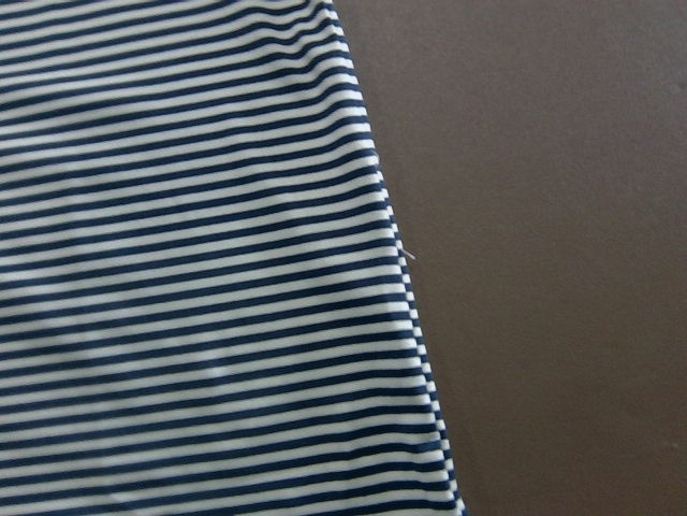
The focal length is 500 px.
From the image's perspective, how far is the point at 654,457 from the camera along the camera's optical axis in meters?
0.167

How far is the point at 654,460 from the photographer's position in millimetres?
167

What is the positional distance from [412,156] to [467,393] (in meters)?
0.087

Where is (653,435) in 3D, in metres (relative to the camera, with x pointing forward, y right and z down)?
(0.168, 0.105, 0.061)

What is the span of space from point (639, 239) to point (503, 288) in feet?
0.169

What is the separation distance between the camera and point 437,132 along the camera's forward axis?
183mm

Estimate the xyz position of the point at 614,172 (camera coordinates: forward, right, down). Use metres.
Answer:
(0.179, 0.097, -0.030)

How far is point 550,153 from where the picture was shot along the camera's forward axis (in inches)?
7.11

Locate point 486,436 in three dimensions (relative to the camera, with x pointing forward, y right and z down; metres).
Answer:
(0.169, 0.048, 0.062)

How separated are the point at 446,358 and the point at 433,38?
4.67 inches

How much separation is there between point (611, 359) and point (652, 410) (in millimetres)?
21

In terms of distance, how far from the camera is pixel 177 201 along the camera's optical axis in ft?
0.625

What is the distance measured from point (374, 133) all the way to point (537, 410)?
11.3cm

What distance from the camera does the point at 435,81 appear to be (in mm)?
185

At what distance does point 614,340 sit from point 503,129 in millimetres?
84

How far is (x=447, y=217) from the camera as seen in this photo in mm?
179

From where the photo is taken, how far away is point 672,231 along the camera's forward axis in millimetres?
176

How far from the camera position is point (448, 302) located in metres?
0.175
